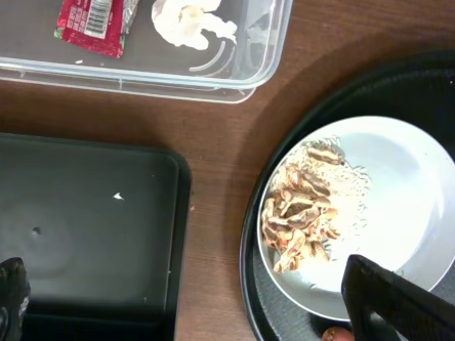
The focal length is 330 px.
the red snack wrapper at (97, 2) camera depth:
10.3 inches
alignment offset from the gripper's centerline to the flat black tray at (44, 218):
5.1 inches left, 4.3 inches down
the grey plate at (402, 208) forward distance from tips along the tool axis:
7.3 inches
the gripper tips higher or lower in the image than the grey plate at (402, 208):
lower
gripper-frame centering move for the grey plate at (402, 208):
7.8 inches right, 4.1 inches down
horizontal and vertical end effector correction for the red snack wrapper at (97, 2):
2.8 inches left, 2.6 inches up
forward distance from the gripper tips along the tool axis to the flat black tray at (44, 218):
6.9 inches
